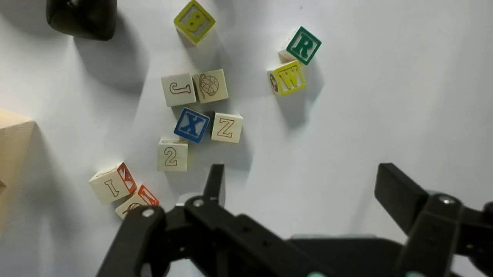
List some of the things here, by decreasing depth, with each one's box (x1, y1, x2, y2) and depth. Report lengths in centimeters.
- wooden letter block: [115, 185, 159, 219], 30.5 cm
- wooden letter block: [268, 60, 306, 95], 30.0 cm
- wooden letter block: [211, 113, 243, 143], 29.9 cm
- wooden letter block: [158, 139, 188, 172], 29.5 cm
- wooden letter block: [278, 27, 321, 65], 29.5 cm
- wooden letter block: [174, 108, 210, 143], 29.1 cm
- wooden letter block: [89, 162, 136, 204], 29.0 cm
- wooden letter block: [193, 69, 228, 103], 28.7 cm
- wooden letter block: [161, 73, 196, 107], 28.2 cm
- wooden letter block: [174, 0, 215, 45], 27.2 cm
- wooden letter block: [0, 110, 35, 236], 26.2 cm
- black glossy object: [46, 0, 117, 40], 25.1 cm

